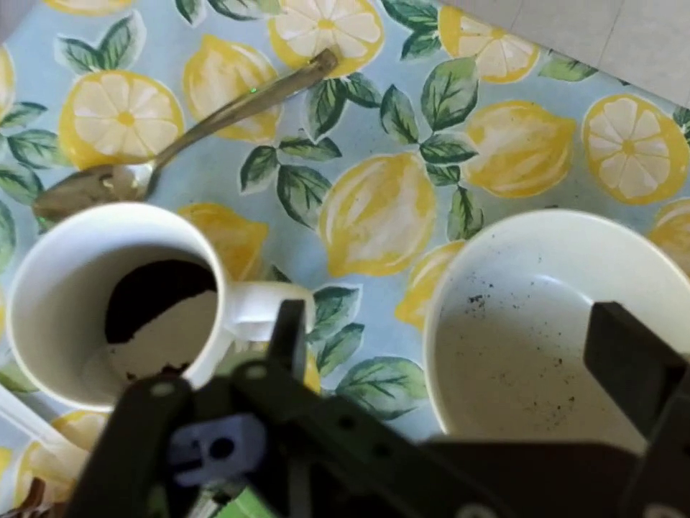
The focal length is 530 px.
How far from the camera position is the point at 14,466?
0.911 feet

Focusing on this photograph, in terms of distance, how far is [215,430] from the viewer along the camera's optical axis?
0.112 metres

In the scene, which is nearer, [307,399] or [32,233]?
[307,399]

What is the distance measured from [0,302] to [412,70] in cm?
29.0

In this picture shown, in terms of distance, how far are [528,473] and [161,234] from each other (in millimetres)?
200

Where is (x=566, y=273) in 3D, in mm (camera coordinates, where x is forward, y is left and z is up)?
(297, -125, -8)

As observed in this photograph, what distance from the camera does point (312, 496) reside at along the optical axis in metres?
0.100

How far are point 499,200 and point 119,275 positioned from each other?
228mm

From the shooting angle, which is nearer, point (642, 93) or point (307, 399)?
point (307, 399)

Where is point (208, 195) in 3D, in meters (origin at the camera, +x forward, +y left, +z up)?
(0.324, 0.084, 0.039)

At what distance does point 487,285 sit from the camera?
0.305m

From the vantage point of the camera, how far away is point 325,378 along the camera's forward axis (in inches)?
11.68

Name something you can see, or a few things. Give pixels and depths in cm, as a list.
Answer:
- spoon [106,185]: 29.7 cm
- white bowl [500,352]: 30.0 cm
- lemon cloth [377,216]: 32.7 cm
- white mug [58,309]: 23.7 cm

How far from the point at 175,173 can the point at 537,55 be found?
0.844 feet

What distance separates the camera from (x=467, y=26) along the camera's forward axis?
366mm

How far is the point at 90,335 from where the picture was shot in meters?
0.274

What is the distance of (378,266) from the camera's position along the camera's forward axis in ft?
1.044

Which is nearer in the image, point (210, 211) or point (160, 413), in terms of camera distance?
point (160, 413)
